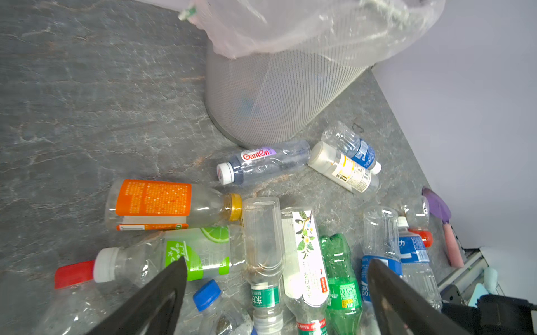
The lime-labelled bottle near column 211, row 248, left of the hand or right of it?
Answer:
Left, that's it.
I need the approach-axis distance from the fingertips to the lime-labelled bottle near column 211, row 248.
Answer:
0.106 meters ahead.
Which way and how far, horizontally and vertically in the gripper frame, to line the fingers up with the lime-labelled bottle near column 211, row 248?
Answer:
Go 0.073 meters to the left and 0.104 meters down.
